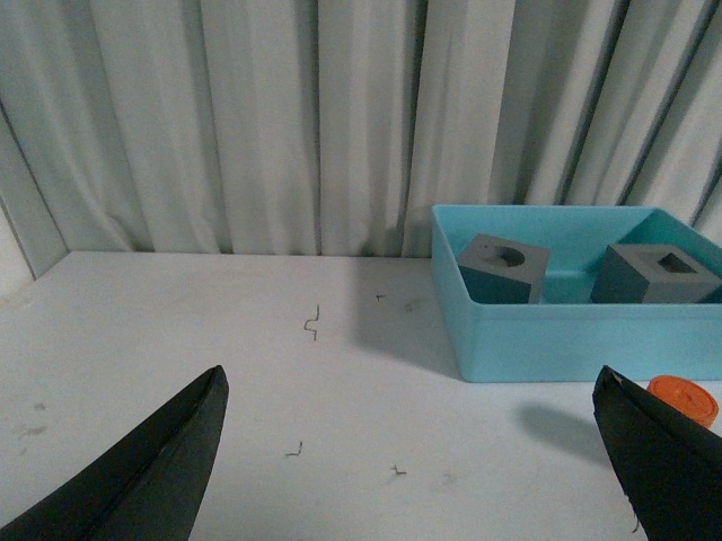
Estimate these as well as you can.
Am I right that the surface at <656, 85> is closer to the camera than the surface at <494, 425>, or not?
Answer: No
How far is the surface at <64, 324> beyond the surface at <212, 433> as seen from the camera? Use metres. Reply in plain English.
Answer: The camera's distance to the surface at <64, 324> is greater than its distance to the surface at <212, 433> by 0.445 m.
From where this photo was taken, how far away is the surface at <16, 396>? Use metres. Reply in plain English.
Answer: The camera sees the surface at <16, 396> at a depth of 0.439 m.
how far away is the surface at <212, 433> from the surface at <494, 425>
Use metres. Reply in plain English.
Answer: Measured point to point, the surface at <494, 425> and the surface at <212, 433> are 0.376 m apart.
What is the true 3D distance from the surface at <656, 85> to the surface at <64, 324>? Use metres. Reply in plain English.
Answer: The straight-line distance between the surface at <656, 85> and the surface at <64, 324> is 0.763 m.
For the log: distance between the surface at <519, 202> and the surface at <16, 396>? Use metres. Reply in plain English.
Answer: The vector from the surface at <519, 202> to the surface at <16, 396> has a length of 0.645 m.
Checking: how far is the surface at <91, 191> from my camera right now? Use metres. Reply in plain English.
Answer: The estimated depth of the surface at <91, 191> from the camera is 0.621 m.
